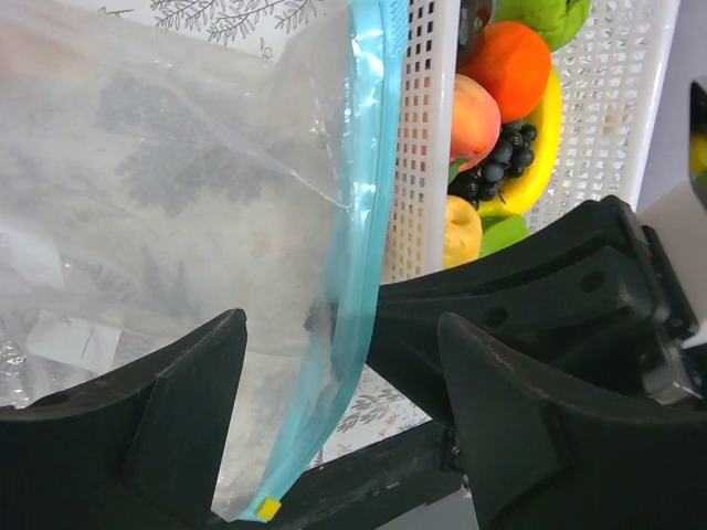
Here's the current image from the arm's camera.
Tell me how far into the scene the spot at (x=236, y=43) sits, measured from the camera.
27.5 cm.

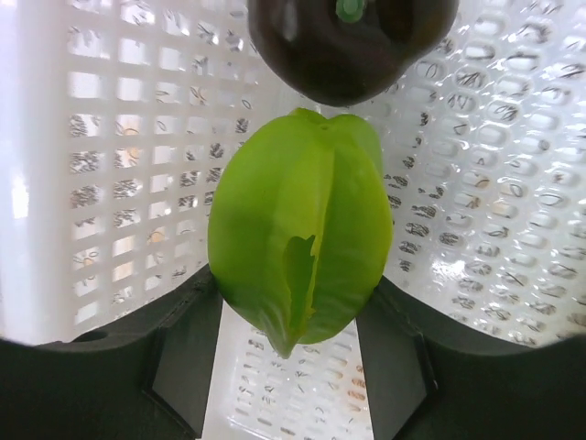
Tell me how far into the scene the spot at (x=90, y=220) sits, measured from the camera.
10.7 cm.

